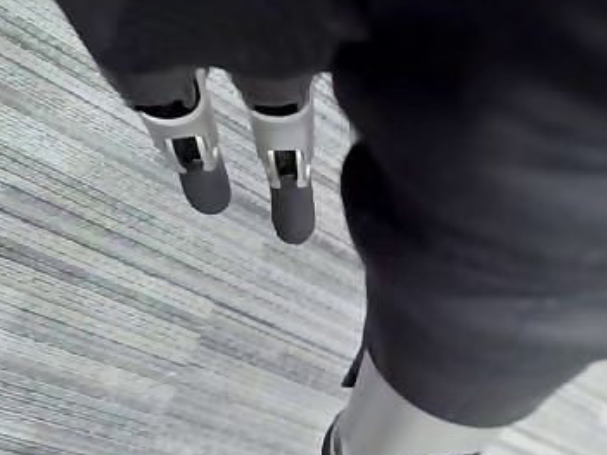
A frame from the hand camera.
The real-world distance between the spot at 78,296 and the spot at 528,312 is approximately 0.538 meters.
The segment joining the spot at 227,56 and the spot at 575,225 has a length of 0.066 meters.
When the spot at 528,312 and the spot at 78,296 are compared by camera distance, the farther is the spot at 78,296.
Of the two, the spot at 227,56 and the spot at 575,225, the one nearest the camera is the spot at 575,225.
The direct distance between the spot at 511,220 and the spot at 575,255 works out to 0.013 meters.
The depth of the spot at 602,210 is 0.065 meters.
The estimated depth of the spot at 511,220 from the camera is 0.065 meters.
